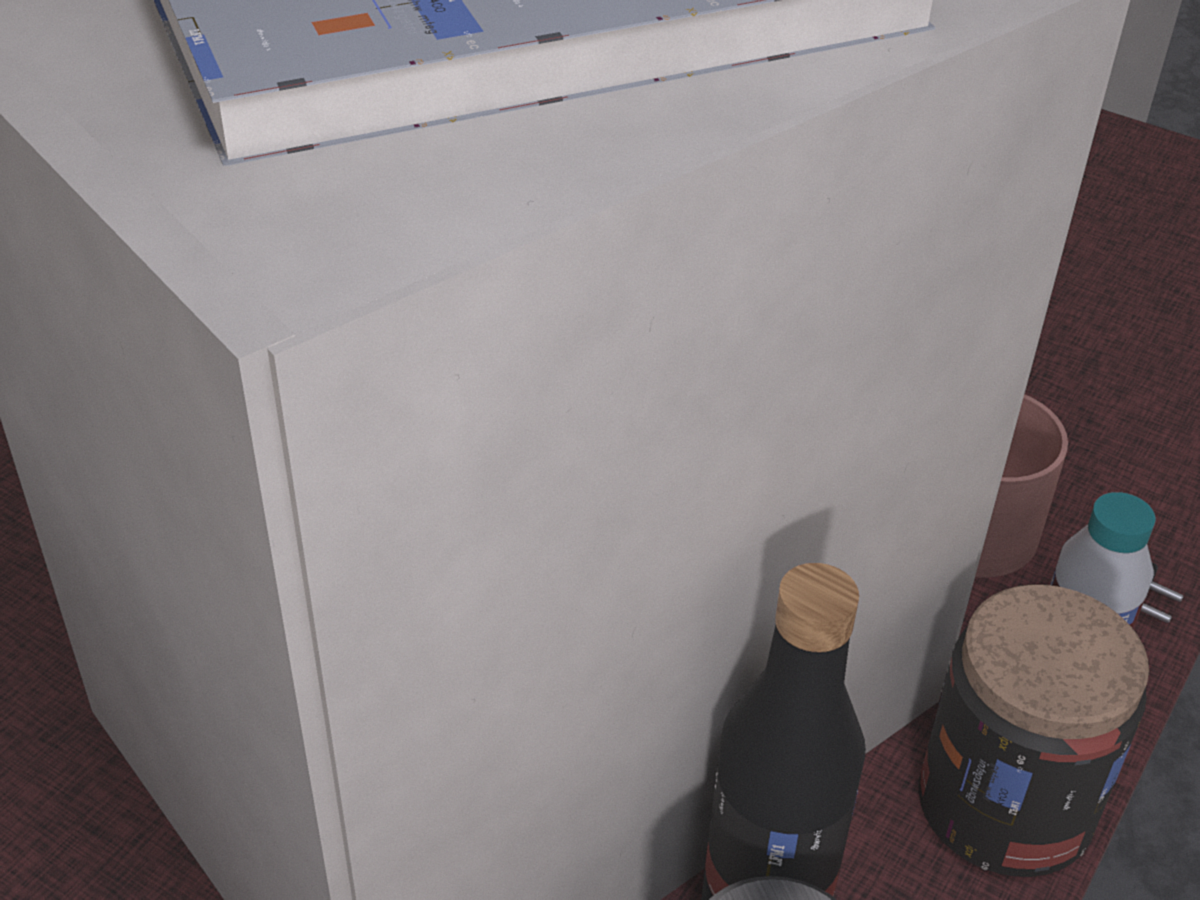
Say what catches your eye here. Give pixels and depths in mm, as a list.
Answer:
- bottle [791, 746]: 636 mm

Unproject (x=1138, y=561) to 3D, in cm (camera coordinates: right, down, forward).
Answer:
(26.9, 5.6, 80.0)

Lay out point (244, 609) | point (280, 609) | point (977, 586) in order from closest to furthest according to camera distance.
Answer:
point (280, 609), point (244, 609), point (977, 586)

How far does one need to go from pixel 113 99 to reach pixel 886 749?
20.60 inches

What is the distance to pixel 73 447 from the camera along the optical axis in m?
0.61

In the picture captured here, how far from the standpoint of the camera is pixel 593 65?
502 mm

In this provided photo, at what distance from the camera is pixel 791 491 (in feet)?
2.05

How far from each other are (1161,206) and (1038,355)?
0.723 feet

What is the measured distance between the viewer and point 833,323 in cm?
57.6

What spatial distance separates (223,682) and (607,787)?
0.18 meters

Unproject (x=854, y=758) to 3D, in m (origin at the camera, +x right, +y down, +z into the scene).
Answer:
(0.104, 0.125, 0.652)

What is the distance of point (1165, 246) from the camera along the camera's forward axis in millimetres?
1170

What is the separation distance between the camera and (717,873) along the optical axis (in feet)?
2.33

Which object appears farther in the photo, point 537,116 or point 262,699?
point 262,699

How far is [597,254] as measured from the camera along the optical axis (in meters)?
0.47

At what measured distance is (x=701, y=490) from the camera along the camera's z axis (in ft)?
1.91

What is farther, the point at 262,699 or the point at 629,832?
the point at 629,832

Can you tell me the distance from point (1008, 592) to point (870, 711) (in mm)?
101
